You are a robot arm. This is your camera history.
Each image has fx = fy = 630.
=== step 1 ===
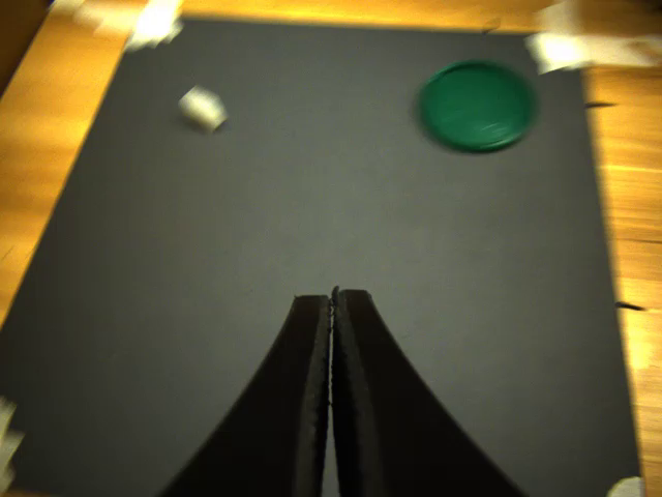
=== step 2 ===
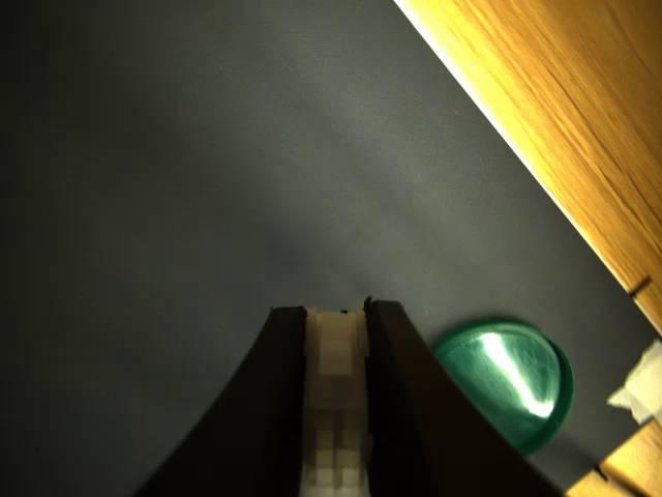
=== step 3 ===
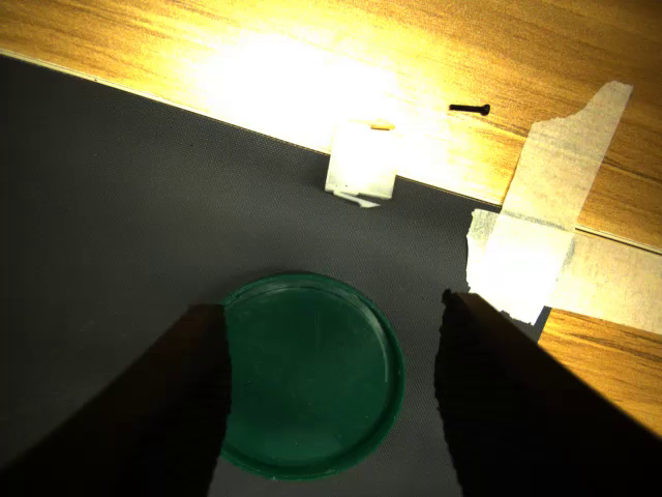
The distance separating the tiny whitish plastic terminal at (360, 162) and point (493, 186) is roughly 0.05 m.
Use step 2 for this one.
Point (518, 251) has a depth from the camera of 0.32 m.
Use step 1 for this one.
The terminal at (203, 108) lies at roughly 0.48 m from the camera.
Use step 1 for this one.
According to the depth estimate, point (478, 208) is 0.43 m from the camera.
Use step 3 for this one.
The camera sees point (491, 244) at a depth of 0.23 m.
